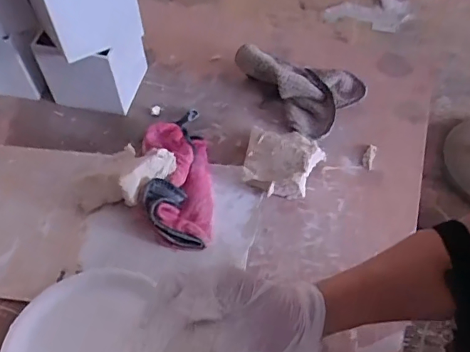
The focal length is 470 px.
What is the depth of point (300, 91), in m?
0.71
